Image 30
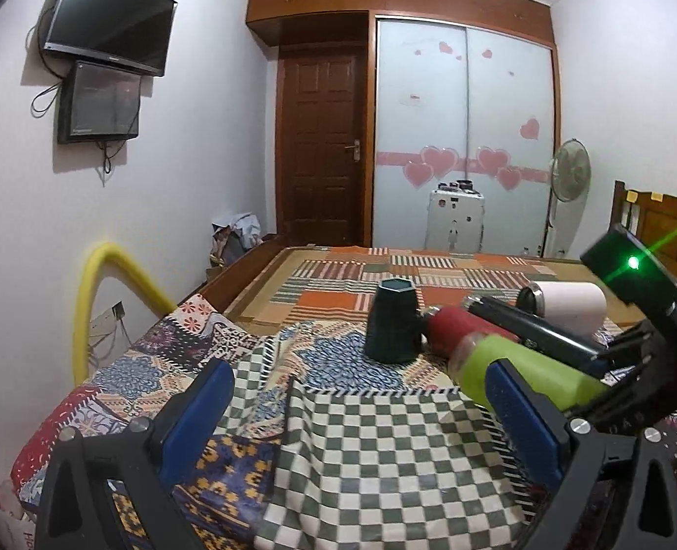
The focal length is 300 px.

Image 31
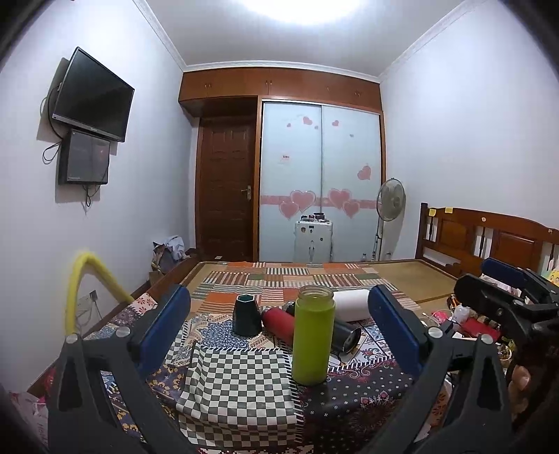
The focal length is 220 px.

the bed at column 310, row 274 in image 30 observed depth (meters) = 1.16
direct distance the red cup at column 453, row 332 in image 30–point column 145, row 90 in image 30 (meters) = 1.56
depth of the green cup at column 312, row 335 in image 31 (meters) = 0.29
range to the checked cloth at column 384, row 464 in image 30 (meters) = 0.21
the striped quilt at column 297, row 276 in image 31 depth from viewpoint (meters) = 1.36
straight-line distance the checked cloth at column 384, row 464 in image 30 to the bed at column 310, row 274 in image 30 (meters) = 0.97
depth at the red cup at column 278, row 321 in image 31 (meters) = 0.44
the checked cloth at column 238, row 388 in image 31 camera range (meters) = 0.29
